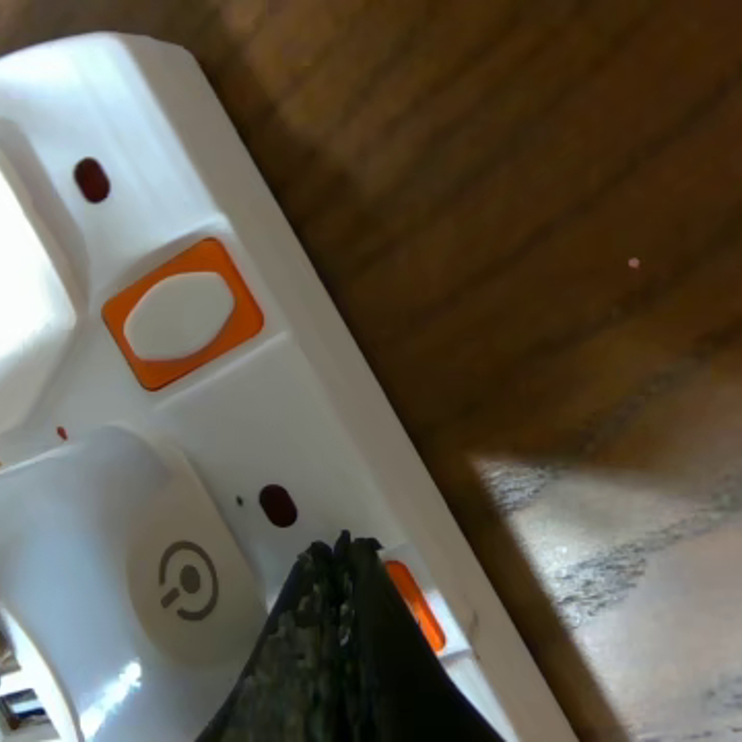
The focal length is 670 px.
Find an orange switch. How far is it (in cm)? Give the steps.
Position in the image: (184, 316)
Endpoints: (120, 350), (242, 280)
Size in the image = sqrt((242 - 120)**2 + (350 - 280)**2) = 141 px
Physical size ~ 2.1 cm
Distance from the camera = focal length * physical size / size in the image = 670 * 2.1 / 141 = 10.0 cm
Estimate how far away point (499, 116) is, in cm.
9.2
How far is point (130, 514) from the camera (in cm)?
7.8
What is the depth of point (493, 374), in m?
0.10
